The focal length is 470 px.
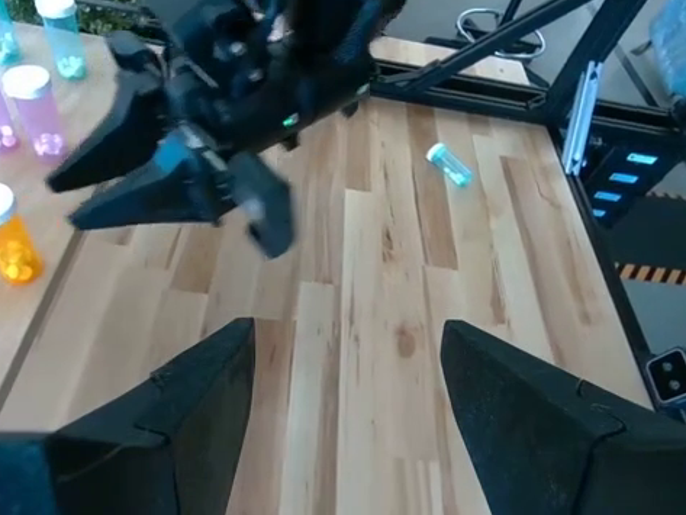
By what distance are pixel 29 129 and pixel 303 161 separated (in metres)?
0.330

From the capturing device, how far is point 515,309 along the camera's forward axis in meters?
0.518

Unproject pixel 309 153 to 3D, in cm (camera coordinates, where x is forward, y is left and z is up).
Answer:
(60.3, 4.4, 13.4)

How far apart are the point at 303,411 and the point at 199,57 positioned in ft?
0.968

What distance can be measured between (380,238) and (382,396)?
18.6cm

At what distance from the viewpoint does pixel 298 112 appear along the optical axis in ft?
0.875

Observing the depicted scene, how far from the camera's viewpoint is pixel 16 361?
0.796 feet

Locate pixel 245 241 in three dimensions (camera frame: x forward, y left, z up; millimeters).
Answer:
(501, 105, 17)

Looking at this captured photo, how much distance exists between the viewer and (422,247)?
54.5 centimetres

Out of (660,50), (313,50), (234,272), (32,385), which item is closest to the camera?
(313,50)

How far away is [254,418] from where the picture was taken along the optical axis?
393 millimetres

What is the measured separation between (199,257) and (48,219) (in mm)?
189

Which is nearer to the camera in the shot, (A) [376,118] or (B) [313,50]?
(B) [313,50]

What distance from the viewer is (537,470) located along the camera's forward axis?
7.2 centimetres

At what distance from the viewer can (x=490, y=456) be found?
8.6 centimetres

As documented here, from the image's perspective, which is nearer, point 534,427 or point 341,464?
point 534,427

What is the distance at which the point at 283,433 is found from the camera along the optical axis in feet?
1.283

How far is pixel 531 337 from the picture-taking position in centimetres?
50.0

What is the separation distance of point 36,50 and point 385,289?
39.3 centimetres

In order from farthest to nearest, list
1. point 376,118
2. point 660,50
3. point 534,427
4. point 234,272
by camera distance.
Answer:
point 660,50 > point 376,118 > point 234,272 > point 534,427

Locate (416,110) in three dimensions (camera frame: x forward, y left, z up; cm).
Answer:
(70.6, -10.9, 21.7)

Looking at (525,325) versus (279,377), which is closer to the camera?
(279,377)

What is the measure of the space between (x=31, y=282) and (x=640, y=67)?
137.64 inches
